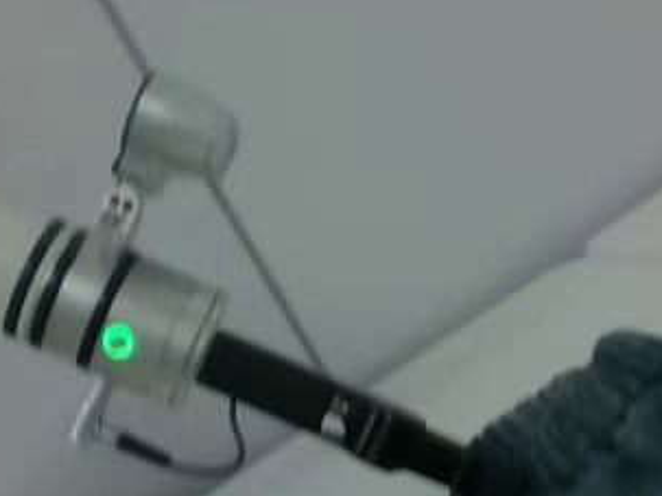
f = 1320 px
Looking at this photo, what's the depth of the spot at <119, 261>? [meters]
0.564
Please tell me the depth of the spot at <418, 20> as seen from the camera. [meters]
0.934
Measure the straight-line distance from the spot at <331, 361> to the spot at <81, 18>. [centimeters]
29.5
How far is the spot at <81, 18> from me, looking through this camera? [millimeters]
856
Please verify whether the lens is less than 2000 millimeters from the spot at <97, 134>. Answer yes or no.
yes
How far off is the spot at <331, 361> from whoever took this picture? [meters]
0.942
